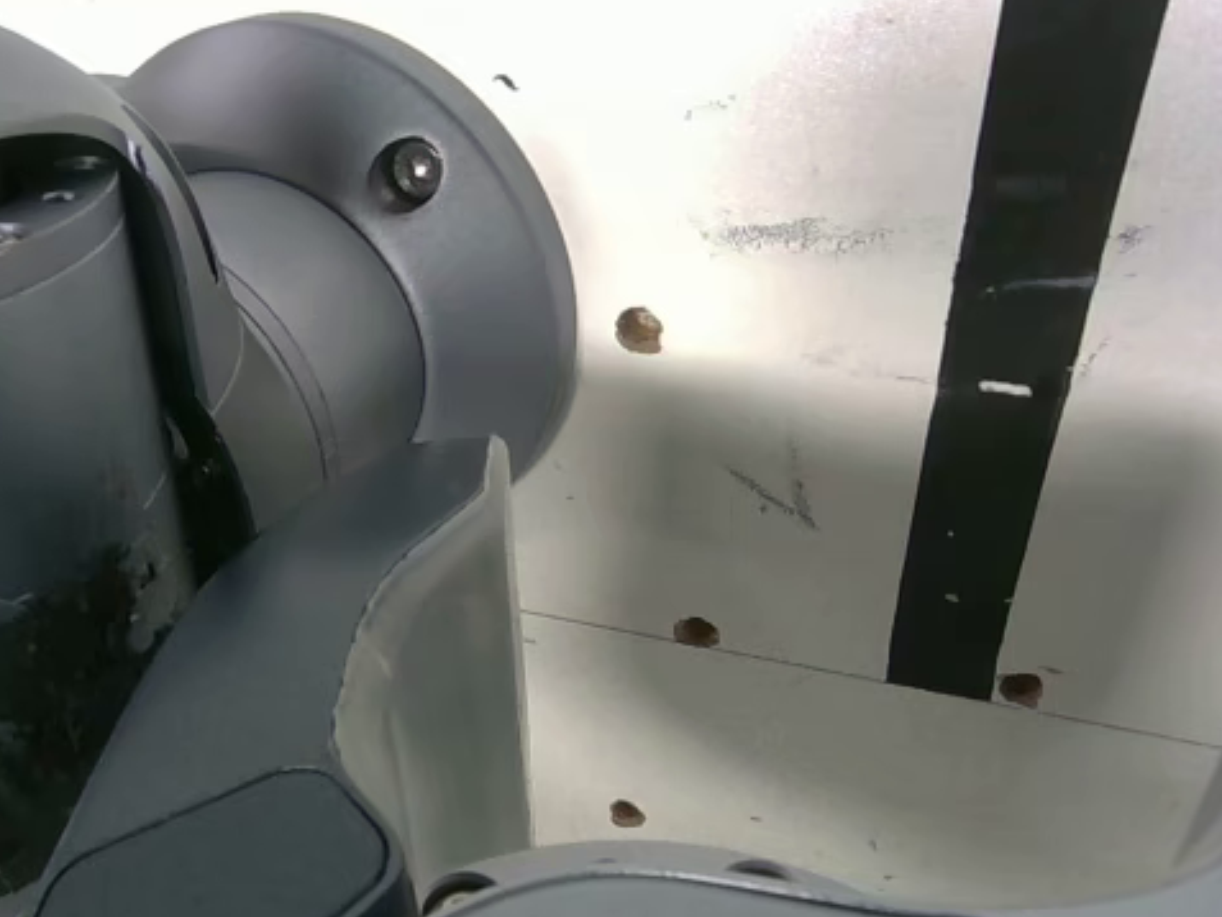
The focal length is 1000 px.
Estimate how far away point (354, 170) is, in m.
0.164
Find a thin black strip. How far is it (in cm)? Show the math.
Position in the image: (1018, 311)
Edges: (953, 288), (1087, 314)
Apparent size = sqrt((1087 - 953)**2 + (314 - 288)**2) = 136 px
Real size ~ 2.0 cm
Distance = focal length * real size / apparent size = 1000 * 2.0 / 136 = 14.7 cm
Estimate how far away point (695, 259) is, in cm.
17.2
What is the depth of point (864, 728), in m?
0.216
